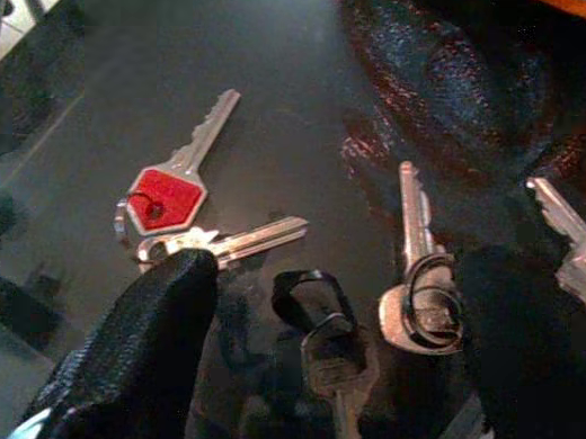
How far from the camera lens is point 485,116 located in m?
0.147

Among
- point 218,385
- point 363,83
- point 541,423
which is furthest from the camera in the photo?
point 363,83

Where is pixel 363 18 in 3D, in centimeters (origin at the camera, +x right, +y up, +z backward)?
(2.6, 7.3, -16.4)

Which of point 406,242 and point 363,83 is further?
point 363,83

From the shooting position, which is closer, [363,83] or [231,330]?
[231,330]

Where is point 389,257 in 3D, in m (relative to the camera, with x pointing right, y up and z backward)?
(0.027, -0.011, -0.127)

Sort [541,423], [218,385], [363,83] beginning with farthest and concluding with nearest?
[363,83], [218,385], [541,423]

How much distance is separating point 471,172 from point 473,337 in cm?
6.7

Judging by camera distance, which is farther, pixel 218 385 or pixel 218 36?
pixel 218 36

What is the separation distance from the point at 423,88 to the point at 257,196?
0.068m

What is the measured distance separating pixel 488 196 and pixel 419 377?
58 millimetres

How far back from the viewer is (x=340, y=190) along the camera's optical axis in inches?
5.40

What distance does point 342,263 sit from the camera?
12.7cm

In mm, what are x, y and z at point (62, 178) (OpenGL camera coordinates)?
(-71, 13, -142)

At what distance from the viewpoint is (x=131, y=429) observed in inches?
2.48

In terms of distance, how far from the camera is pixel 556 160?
139 mm

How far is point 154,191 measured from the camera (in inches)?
5.36

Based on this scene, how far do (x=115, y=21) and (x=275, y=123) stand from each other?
7.3cm

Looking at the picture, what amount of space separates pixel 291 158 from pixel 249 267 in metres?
0.037

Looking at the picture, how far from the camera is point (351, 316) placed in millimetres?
119

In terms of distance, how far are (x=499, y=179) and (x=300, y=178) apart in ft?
0.200

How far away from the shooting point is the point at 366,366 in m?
0.114

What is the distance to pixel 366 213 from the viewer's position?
134mm
